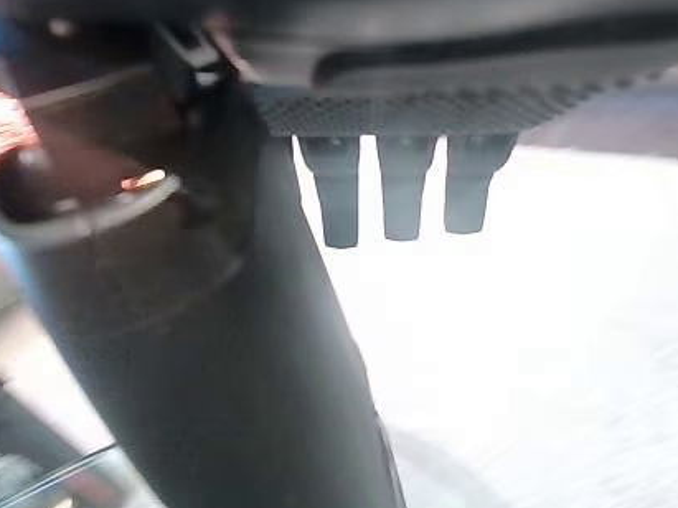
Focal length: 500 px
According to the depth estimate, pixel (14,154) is 60 millimetres from the camera.
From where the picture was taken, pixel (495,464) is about 547 millimetres away.
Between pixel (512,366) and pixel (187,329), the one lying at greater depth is pixel (512,366).
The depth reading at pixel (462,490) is 548 millimetres.
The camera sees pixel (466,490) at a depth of 545 millimetres.
